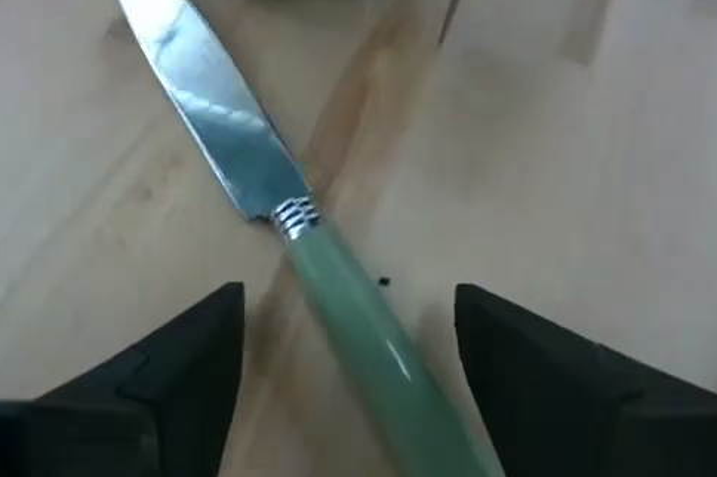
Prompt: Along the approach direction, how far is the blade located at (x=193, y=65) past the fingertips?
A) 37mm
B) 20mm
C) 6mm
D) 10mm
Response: A

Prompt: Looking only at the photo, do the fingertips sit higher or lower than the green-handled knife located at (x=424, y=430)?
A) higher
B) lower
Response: A

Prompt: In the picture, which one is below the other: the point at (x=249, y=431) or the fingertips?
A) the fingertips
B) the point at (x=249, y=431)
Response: B

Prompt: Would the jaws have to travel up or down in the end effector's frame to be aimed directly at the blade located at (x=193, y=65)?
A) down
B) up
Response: B

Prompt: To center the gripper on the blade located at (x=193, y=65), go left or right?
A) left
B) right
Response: A

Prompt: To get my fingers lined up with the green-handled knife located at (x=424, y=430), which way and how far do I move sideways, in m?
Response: Right: 0.015m

